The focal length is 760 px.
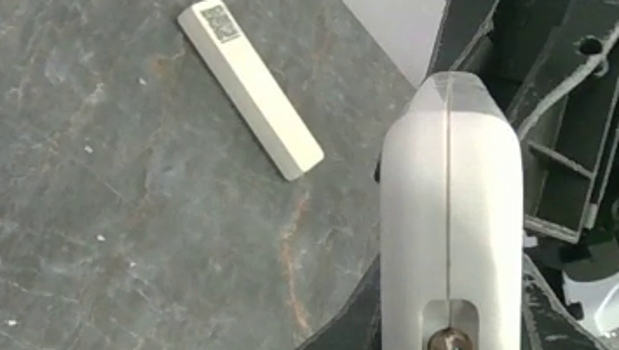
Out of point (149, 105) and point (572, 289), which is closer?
point (572, 289)

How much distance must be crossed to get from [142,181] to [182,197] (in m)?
0.029

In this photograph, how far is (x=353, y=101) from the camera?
71.0cm

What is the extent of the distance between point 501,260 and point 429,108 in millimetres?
20

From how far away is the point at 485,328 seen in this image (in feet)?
0.277

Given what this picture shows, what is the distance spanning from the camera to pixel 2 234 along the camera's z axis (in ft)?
1.433

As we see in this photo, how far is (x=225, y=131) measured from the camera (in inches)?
22.76

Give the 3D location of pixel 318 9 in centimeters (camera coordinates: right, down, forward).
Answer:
(1.1, -15.8, 73.0)

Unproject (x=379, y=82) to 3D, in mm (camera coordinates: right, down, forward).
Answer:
(71, -92, 752)

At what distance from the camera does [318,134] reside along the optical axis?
654mm

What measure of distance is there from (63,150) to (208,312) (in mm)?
132

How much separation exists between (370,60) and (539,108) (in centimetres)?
54.9

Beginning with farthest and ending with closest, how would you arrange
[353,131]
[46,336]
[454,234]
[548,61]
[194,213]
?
[353,131] → [194,213] → [46,336] → [548,61] → [454,234]

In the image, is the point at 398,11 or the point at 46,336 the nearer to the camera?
the point at 46,336

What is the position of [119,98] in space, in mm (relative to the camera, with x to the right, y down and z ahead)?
(-120, -50, 525)

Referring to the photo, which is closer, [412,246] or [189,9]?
[412,246]

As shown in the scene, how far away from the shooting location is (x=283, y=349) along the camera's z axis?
53.3 cm

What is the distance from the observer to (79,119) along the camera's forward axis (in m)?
0.499

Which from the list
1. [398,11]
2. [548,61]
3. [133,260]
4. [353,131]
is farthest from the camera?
[398,11]

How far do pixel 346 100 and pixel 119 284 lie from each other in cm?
30.2

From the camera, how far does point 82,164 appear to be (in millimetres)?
487

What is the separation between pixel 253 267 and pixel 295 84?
0.183m

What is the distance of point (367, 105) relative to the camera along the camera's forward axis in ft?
2.374
